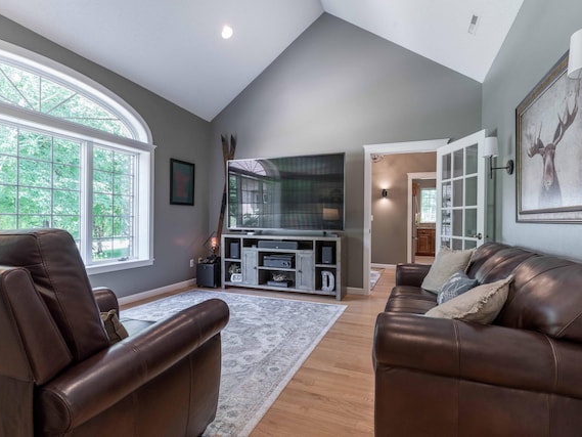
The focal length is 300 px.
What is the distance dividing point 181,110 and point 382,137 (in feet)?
9.96

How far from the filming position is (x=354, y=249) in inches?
173

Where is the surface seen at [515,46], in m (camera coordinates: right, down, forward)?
(1.91, -1.47, 2.55)

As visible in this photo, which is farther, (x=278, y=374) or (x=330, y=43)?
(x=330, y=43)

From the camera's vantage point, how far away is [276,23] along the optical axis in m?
4.22

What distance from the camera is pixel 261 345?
2.55 metres

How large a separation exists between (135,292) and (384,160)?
5.52 m

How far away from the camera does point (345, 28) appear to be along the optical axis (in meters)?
4.42

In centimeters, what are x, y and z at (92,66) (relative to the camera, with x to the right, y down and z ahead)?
(-221, -170, 341)

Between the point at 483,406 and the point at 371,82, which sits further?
the point at 371,82

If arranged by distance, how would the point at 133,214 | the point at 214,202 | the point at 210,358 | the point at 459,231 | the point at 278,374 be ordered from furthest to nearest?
the point at 214,202 > the point at 133,214 > the point at 459,231 > the point at 278,374 > the point at 210,358

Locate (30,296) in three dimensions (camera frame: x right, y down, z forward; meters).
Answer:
(-0.72, 0.21, 0.84)

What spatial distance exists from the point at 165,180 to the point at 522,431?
4453mm

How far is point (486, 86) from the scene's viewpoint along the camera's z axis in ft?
11.7

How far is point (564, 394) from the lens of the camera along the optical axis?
1.04 m

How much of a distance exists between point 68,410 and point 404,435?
3.88ft

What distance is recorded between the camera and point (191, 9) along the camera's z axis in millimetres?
3427

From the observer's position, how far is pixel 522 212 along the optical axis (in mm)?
2311

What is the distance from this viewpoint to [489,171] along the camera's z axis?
9.92ft

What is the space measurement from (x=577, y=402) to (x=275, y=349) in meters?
1.87

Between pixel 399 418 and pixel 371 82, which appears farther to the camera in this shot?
pixel 371 82

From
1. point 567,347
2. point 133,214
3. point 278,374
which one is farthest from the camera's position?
point 133,214

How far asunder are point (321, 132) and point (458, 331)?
12.5ft
